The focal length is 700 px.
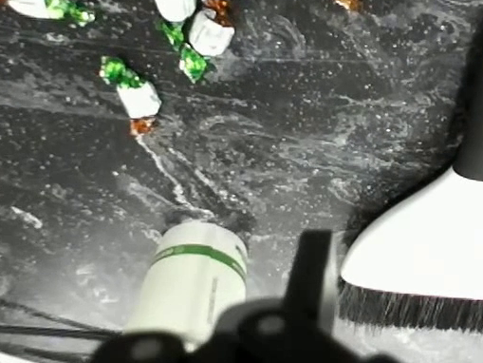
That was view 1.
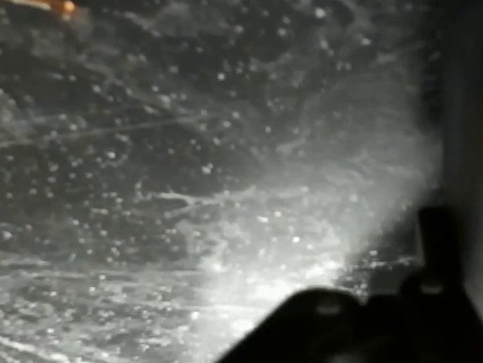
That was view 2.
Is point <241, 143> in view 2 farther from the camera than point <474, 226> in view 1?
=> nope
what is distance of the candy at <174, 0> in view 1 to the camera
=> 36.6 cm
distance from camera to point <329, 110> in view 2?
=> 16.0 cm
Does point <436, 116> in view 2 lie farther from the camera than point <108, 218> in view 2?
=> nope
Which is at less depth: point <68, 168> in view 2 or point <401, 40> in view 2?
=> point <401, 40> in view 2
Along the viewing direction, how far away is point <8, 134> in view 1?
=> 47.9 cm
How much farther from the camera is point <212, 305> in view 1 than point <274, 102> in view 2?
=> 31.4 cm
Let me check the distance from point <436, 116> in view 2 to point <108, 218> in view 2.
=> 9.9 cm
